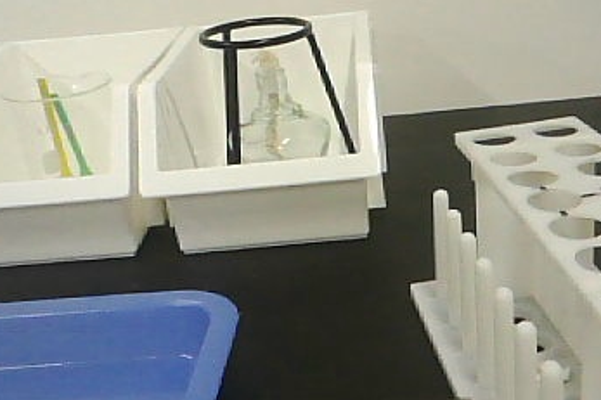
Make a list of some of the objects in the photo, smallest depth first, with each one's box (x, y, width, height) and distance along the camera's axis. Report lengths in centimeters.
white plastic bin: [137, 12, 248, 241], 56.3 cm
black ring stand: [199, 16, 158, 149], 63.0 cm

